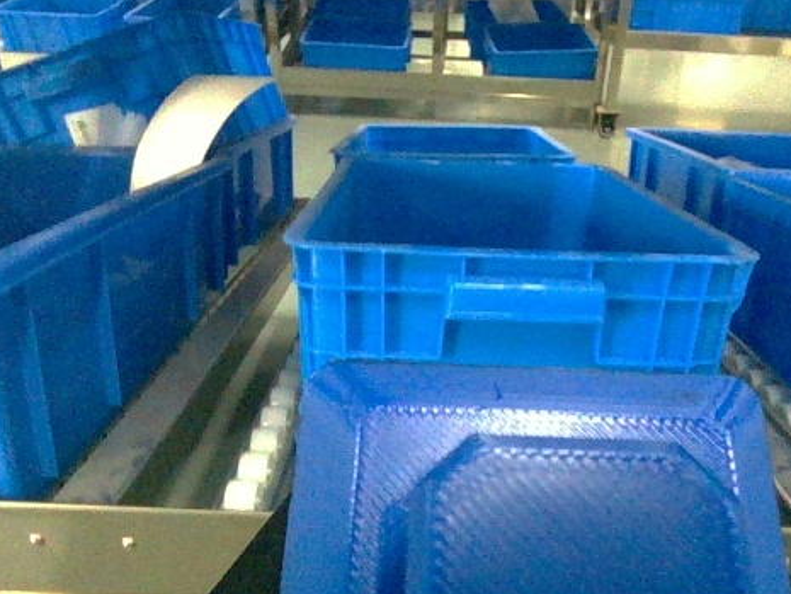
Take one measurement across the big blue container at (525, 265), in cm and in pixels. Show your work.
Actual size ≈ 30.1 cm
Edge pixels: (296, 267), (751, 265)
Size in pixels = √((751 − 296)² + (267 − 265)²) = 455 px
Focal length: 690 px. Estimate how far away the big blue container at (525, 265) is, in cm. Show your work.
Distance = focal length × actual size / size in pixels = 690 × 30.1 / 455 = 45.6 cm
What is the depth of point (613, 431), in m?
0.07
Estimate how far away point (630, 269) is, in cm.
45.3
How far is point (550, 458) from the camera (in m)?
0.07
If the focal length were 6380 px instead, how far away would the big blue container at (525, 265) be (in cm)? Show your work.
Distance = focal length × actual size / size in pixels = 6380 × 30.1 / 455 = 422.1 cm
